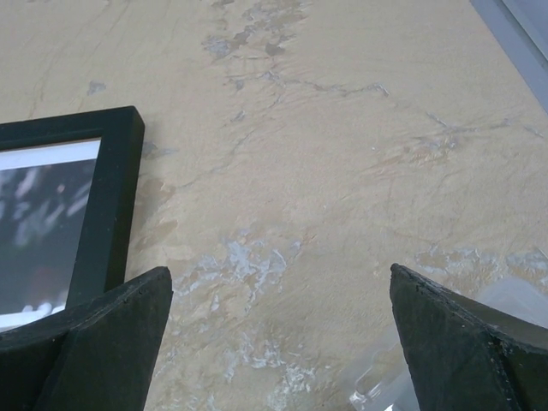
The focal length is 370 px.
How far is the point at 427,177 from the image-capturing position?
23.6 centimetres

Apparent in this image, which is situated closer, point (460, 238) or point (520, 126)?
point (460, 238)

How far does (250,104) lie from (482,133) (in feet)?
0.55

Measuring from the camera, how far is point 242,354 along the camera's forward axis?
0.19 metres

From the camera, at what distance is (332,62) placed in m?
0.30

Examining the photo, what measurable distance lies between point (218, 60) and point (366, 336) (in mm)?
250

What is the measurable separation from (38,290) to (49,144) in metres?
0.11

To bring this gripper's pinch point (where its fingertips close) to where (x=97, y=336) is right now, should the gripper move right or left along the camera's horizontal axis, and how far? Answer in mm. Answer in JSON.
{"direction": "left", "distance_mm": 44}

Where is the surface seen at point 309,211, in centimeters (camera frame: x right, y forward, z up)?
(2.2, 23.2, -0.4)

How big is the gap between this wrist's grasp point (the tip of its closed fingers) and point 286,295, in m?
0.06

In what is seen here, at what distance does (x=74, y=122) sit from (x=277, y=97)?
149 mm

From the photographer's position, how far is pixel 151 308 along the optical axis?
124 millimetres

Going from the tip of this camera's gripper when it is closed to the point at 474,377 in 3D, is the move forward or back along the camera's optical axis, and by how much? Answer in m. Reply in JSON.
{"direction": "back", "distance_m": 0.067}

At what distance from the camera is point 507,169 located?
23.3cm

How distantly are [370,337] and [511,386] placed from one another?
0.13m

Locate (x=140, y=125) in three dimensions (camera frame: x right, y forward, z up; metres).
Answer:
(-0.098, 0.277, 0.059)

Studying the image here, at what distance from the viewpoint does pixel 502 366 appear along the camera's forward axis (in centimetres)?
7.1

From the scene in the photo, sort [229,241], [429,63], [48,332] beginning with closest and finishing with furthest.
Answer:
[48,332] < [229,241] < [429,63]

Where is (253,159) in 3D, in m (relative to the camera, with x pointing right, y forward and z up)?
(-0.014, 0.258, 0.032)

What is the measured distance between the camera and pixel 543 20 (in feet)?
1.11

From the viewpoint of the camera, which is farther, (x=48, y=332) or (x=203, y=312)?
(x=203, y=312)

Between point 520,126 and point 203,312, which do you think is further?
point 520,126

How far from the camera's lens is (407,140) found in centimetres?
25.4

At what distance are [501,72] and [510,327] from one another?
0.877 ft

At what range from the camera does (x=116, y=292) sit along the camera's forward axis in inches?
4.34

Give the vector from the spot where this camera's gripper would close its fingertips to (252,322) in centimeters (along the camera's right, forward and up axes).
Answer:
(-1.4, 5.1, -3.4)

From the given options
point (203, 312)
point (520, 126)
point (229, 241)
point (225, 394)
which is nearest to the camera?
point (225, 394)
